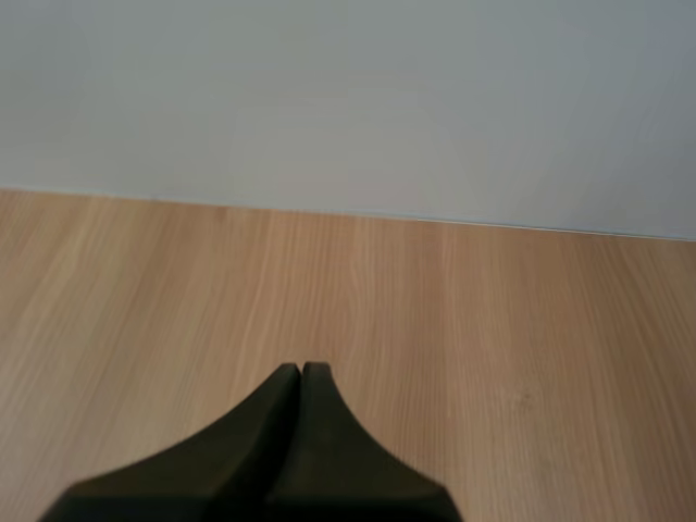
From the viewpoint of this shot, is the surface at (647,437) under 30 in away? yes
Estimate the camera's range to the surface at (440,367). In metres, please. 0.405 m
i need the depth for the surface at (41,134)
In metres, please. 0.488 m
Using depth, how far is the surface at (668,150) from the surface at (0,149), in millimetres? 747 mm
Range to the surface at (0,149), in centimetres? 51.3 cm
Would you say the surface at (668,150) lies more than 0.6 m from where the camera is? no
